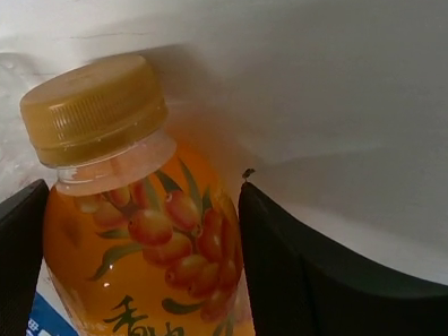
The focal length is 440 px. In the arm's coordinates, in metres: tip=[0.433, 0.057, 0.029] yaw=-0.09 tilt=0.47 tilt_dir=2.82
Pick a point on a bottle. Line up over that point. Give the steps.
Bottle: at (143, 248)
Spot straight below the gripper: (170, 151)
Error right in the image ≈ 0.017 m (as if seen from straight overhead; perspective puts the point's pixel left of the landing spot)
Error up in the image ≈ 0.021 m (as if seen from straight overhead; perspective puts the point's pixel below the landing spot)
Image right, in the arm's axes = (cos(yaw), sin(yaw)) = (cos(-0.09), sin(-0.09)) = (0.996, -0.090)
Image up, in the arm's axes = (-sin(yaw), cos(yaw)) = (0.090, 0.996)
Move = error right * image right + error up * image up = 0.017 * (0.996, -0.090) + 0.021 * (0.090, 0.996) = (0.019, 0.019) m
Target = tip + move = (0.433, 0.057) + (0.019, 0.019) = (0.452, 0.076) m
Length of the move = sqrt(0.019^2 + 0.019^2) = 0.027 m
Lined up already (within 0.02 m)? 0.027 >= 0.02, so no
